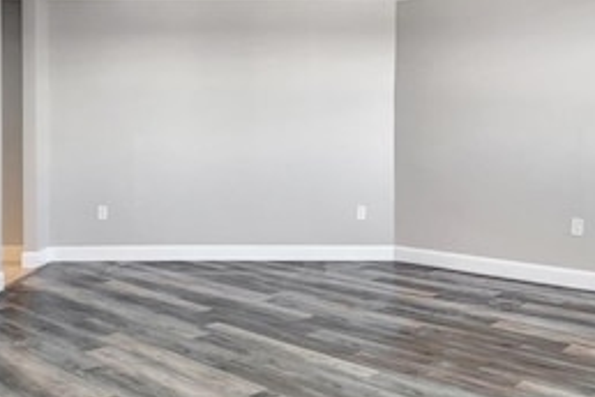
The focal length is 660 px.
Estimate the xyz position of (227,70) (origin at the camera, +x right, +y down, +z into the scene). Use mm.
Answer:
(-625, -1128, 5610)

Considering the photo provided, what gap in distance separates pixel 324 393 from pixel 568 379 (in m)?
1.13

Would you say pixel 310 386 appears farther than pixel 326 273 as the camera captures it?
No

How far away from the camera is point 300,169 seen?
573 cm

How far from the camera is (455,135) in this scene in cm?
540

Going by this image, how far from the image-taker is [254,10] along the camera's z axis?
18.3 feet

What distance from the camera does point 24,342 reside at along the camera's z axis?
11.4 feet

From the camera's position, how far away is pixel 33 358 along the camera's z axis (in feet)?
10.6

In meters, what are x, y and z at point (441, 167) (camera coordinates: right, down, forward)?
(1.18, -0.28, 5.50)

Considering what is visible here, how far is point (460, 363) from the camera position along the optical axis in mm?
3283

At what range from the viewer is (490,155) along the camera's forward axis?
5.25 m

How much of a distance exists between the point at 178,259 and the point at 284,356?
254 centimetres

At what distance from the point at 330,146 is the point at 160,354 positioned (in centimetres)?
287

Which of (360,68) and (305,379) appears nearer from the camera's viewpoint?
(305,379)

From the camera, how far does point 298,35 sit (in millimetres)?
5612

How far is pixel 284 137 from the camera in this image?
569 cm

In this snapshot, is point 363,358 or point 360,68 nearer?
point 363,358

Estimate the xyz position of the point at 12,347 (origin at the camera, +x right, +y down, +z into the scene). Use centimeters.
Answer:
(-147, 75, 339)

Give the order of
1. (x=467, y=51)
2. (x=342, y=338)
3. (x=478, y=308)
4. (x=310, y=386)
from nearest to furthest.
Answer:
(x=310, y=386) < (x=342, y=338) < (x=478, y=308) < (x=467, y=51)

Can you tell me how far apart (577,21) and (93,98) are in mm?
3887

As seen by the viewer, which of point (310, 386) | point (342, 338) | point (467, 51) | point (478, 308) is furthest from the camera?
point (467, 51)

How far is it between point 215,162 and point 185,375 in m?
2.85

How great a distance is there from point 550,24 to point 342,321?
107 inches
